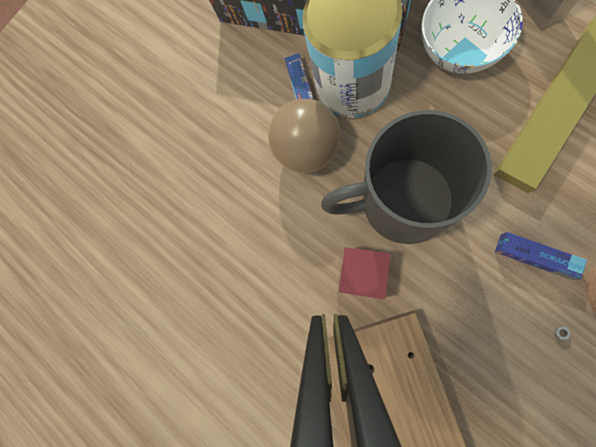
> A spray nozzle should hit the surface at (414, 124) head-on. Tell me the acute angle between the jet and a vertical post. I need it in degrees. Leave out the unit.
90
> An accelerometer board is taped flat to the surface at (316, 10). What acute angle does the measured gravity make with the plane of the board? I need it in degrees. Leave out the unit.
90
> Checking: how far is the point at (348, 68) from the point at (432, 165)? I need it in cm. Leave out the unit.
13
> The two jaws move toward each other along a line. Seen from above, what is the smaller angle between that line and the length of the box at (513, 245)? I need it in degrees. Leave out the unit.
23
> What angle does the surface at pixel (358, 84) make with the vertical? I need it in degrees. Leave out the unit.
0
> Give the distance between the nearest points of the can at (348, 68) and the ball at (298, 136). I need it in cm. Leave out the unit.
1
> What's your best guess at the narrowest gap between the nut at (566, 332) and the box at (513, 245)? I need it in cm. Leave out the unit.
4
